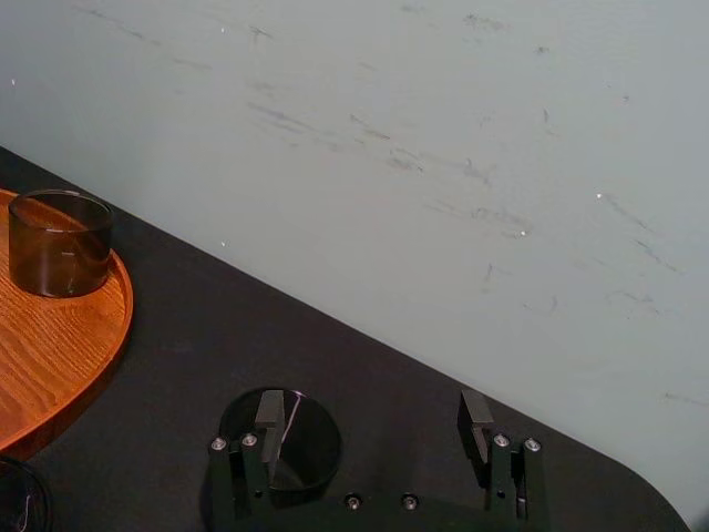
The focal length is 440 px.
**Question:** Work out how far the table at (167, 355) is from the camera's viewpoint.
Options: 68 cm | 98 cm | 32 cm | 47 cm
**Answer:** 32 cm

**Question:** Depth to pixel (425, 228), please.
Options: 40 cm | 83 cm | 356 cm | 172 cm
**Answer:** 40 cm

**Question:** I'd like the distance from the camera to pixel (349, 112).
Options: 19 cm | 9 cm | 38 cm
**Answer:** 38 cm

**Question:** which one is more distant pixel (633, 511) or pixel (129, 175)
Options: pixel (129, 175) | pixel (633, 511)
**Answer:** pixel (129, 175)

